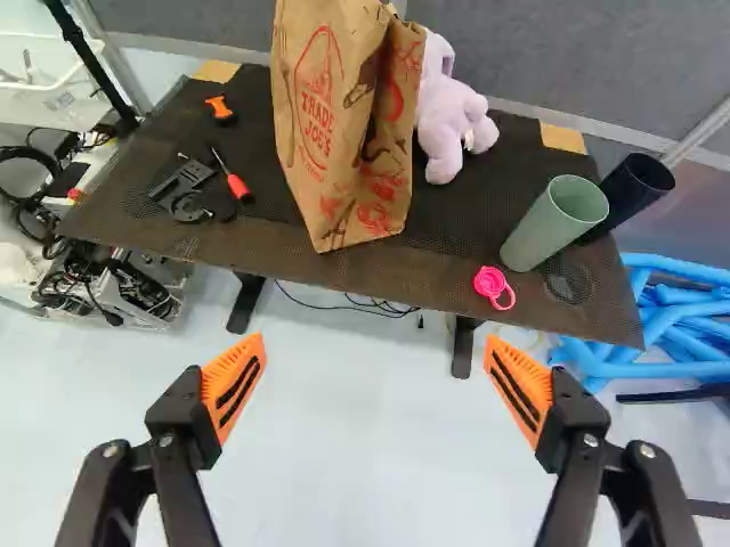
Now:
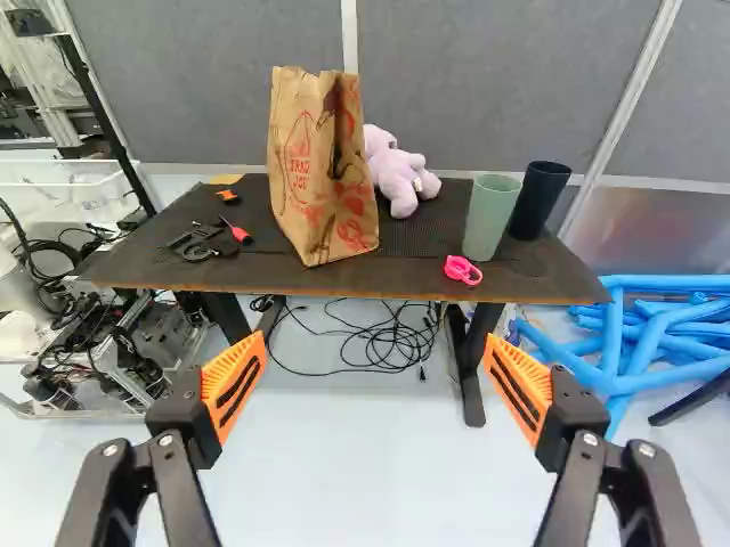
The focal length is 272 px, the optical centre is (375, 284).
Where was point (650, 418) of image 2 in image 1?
[621, 396]
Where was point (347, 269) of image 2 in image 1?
[363, 262]
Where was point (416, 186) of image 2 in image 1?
[466, 143]
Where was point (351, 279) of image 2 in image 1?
[367, 278]
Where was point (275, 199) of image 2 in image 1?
[281, 139]
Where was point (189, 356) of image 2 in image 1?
[194, 273]
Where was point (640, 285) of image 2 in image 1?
[671, 269]
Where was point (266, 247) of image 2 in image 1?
[269, 212]
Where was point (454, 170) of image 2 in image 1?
[519, 103]
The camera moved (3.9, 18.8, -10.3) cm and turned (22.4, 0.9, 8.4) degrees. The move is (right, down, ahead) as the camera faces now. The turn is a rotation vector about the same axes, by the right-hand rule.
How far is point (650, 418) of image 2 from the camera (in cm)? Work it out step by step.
In image 1: (621, 396)
Lens distortion: too large to triangulate
Depth by eye ~ 96.3 cm
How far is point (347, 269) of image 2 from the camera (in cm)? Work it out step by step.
In image 1: (363, 262)
Lens distortion: small
Corrected for the turn = (363, 262) rotated by (-22.4, -0.9, -8.4) degrees = (363, 373)
Parallax in y = 373 - 269 = 104 px
Pixels from centre = 373 - 284 = 89 px
Depth = (focal length * move down - pixels from centre * move ahead) / parallax = (272 * 18.8 - 89 * (-10.3)) / 104 = (5113.6 - (-916.7)) / 104 = 6030.3 / 104 = 58.0 cm
